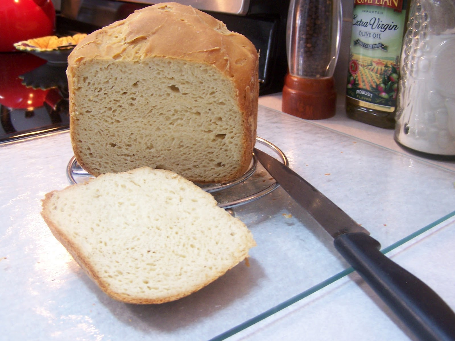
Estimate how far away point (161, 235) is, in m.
0.303
